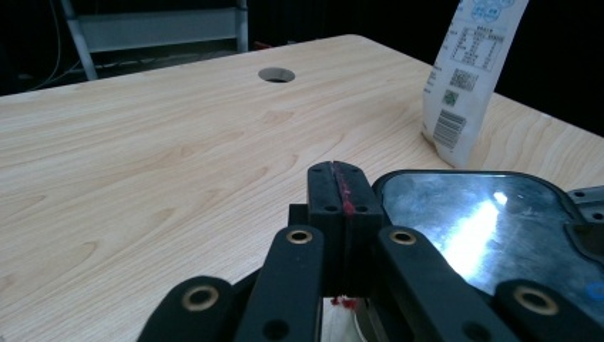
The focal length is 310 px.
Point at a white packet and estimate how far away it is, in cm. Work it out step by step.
Position in the image: (472, 53)
Edge pixels: (435, 62), (494, 84)
Size in the image = √((494 − 435)² + (84 − 62)²) = 63 px
True size ≈ 5.6 cm
Depth = focal length × true size / size in the image = 310 × 5.6 / 63 = 27.6 cm
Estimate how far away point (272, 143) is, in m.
0.30
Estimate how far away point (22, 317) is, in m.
0.16
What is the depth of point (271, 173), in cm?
26.6
